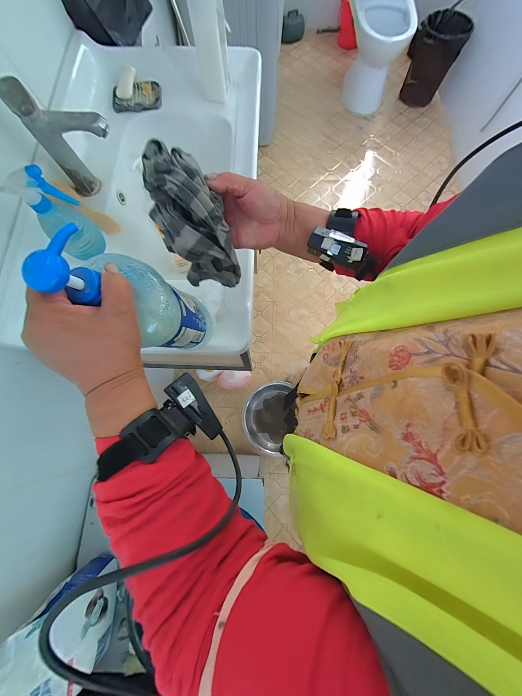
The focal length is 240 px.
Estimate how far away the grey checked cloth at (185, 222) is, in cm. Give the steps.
Edge pixels: (151, 139), (230, 288)
Physical span ≈ 22.2 cm
Apparent span = sqrt((230 - 151)^2 + (288 - 139)^2) = 169 px
Distance = focal length * physical span / apparent span = 240 * 22.2 / 169 = 31.5 cm
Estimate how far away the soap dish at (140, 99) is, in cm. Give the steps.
Edge pixels: (112, 98), (162, 95)
Physical span ≈ 12.3 cm
Apparent span = sqrt((162 - 112)^2 + (98 - 95)^2) = 50 px
Distance = focal length * physical span / apparent span = 240 * 12.3 / 50 = 59.0 cm
